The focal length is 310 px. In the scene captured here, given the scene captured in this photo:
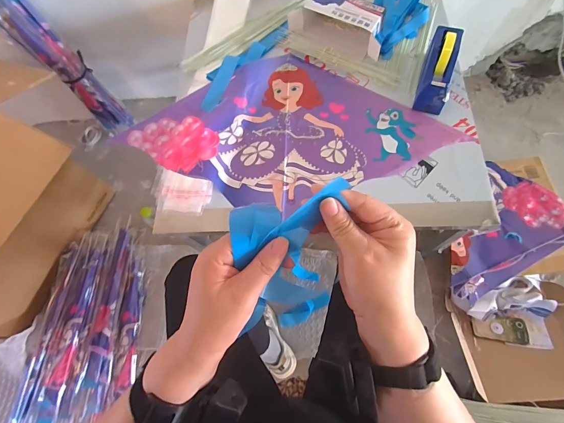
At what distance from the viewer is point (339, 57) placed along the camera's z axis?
0.838 metres

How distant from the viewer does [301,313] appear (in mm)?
1030

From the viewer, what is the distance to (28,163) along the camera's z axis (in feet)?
2.736

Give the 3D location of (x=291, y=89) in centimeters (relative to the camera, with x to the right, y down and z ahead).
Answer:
(2.9, -33.4, 82.8)

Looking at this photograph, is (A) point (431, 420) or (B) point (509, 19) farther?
(B) point (509, 19)

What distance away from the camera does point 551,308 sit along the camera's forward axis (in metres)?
0.879

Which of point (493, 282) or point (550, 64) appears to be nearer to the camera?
point (493, 282)

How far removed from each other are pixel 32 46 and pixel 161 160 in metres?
0.652

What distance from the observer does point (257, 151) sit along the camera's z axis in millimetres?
782

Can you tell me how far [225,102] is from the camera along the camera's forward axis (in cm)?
79.5

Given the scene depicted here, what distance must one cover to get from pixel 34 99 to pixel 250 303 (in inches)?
57.30

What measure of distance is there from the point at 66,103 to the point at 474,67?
1724 millimetres

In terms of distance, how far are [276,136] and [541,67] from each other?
130.9 cm

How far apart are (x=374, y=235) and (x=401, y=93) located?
0.672 metres

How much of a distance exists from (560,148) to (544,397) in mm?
890

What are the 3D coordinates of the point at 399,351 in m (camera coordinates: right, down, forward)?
(0.097, 0.114, 0.252)

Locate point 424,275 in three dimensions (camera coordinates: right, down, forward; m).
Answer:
(0.492, 0.220, 1.038)

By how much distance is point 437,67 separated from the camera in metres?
0.699

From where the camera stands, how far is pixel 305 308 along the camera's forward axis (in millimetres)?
1030

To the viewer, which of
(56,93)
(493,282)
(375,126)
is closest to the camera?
(375,126)

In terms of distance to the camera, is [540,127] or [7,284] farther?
[540,127]

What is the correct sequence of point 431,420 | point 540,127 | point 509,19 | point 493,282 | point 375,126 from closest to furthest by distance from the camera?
1. point 431,420
2. point 375,126
3. point 493,282
4. point 509,19
5. point 540,127

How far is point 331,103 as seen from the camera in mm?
798
